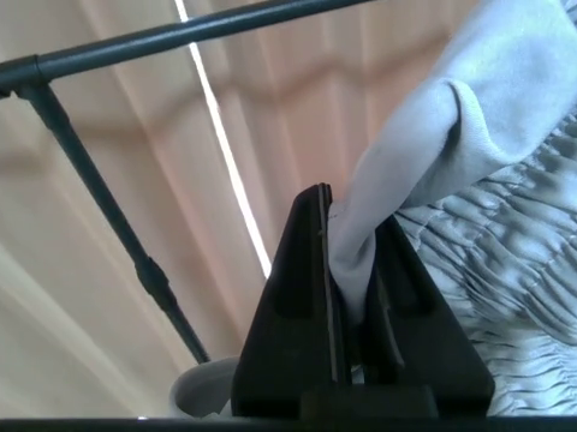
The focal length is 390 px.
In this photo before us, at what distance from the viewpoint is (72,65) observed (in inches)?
14.73

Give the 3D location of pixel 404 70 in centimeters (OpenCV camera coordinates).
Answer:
(20.6, -26.3, 69.6)

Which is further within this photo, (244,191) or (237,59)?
(244,191)

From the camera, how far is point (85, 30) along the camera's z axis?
1.825ft

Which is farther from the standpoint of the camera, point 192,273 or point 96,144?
point 192,273

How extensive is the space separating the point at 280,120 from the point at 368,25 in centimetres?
21.4

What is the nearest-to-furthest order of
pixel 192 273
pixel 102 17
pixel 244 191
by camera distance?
pixel 102 17 < pixel 244 191 < pixel 192 273

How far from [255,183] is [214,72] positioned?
20.4cm

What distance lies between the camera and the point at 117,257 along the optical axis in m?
0.82

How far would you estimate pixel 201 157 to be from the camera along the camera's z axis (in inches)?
27.39

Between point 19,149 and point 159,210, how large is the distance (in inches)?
9.39

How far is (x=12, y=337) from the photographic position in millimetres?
877

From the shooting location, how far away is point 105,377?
1.04 m

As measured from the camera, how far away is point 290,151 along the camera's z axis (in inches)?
29.48

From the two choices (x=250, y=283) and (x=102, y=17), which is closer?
(x=102, y=17)

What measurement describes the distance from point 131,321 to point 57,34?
627mm

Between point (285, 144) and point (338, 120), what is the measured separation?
10.8 centimetres

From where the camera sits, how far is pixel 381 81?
0.71 meters

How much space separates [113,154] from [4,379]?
666mm

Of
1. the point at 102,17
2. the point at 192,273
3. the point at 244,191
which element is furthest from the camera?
the point at 192,273

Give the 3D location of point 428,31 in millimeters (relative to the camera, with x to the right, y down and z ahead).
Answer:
(235, -313, 652)

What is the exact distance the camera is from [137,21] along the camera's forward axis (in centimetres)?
54.9

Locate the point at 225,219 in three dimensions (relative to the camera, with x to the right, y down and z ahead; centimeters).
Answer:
(-12.7, 0.5, 78.5)
